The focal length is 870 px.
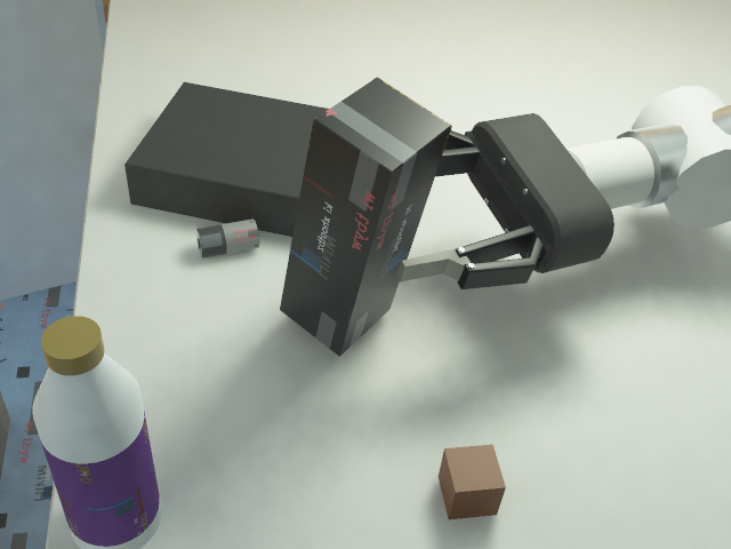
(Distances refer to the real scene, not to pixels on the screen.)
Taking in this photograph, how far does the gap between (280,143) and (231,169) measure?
59 millimetres

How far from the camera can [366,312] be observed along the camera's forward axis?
0.661 m

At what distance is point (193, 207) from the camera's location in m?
0.784

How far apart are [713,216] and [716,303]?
0.077 meters

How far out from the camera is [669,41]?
1093 mm

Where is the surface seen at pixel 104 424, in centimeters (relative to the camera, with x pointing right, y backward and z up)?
(-14.0, -46.7, -8.1)

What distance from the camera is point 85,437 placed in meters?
0.465

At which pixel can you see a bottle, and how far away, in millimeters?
(96,439), 468 millimeters

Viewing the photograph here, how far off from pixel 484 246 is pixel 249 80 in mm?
446

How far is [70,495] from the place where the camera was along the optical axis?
1.659ft

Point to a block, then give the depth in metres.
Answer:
(471, 482), 0.571 metres

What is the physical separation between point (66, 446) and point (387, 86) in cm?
29.9

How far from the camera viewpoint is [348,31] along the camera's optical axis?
1057 millimetres

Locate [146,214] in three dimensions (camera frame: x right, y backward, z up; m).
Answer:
(-0.199, -0.791, 0.055)

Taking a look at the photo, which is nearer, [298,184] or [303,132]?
[298,184]

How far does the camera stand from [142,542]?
556 millimetres

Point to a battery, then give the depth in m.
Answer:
[227, 238], 0.743 m

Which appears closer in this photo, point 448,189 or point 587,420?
point 587,420

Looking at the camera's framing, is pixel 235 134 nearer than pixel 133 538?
No

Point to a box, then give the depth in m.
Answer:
(359, 211), 0.563 m

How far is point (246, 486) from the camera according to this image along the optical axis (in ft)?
1.954
